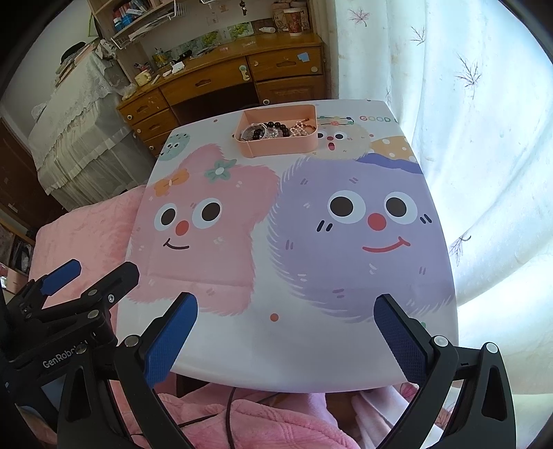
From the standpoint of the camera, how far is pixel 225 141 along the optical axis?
48.5 centimetres

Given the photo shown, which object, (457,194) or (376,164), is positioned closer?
(457,194)

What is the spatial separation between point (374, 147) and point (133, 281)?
47.5 centimetres

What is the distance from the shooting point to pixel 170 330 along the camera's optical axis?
7.9cm

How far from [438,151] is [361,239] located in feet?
0.746

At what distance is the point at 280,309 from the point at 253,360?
3.66 inches

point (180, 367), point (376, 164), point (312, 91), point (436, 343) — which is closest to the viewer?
point (436, 343)

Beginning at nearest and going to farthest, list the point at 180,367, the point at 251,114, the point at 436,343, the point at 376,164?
the point at 436,343
the point at 180,367
the point at 376,164
the point at 251,114

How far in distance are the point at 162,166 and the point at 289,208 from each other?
40.2 cm

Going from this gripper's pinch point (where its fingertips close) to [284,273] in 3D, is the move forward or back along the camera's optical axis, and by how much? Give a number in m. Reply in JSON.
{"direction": "forward", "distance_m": 0.201}

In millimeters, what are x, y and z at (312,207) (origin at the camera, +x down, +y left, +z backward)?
(-54, -46, -370)

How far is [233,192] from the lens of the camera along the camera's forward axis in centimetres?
41.1

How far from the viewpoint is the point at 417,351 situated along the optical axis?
6.4 cm

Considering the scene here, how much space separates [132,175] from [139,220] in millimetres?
1106

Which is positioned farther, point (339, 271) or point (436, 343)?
point (339, 271)

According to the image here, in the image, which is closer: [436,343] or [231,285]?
[436,343]

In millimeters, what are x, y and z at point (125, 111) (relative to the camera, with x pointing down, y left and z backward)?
(-755, 961, -826)

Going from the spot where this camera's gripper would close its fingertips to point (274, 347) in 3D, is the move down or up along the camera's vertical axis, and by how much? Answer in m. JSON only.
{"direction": "down", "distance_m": 0.127}

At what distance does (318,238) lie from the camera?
1.131 ft

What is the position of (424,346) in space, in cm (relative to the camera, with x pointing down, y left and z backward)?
(4.3, -5.5, -6.3)

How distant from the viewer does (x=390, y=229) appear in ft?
1.084

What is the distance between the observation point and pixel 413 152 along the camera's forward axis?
15.31 inches

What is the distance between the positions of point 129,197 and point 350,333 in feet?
2.835

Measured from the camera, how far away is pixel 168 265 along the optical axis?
37.0cm

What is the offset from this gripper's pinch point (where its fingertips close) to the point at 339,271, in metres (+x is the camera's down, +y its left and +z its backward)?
(0.017, -0.082, -0.188)

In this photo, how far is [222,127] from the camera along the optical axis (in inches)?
20.31

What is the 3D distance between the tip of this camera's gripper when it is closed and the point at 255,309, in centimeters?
20.6
